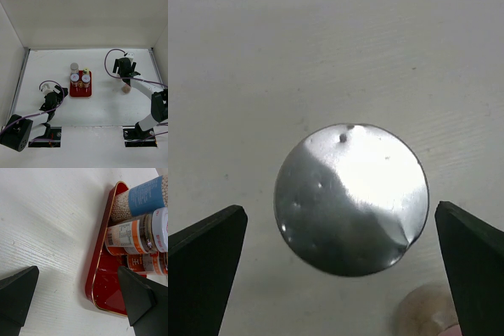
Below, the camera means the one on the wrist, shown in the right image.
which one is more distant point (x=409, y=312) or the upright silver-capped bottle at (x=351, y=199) Point (x=409, y=312).
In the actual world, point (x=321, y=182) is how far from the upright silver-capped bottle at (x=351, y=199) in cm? 1.3 cm.
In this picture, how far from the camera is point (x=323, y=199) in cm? 12.2 cm.
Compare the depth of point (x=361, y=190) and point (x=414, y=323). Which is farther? Point (x=414, y=323).
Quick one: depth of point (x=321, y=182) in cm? 12.3 cm.
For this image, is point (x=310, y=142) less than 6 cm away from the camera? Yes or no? No.
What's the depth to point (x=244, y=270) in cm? 26.4 cm.
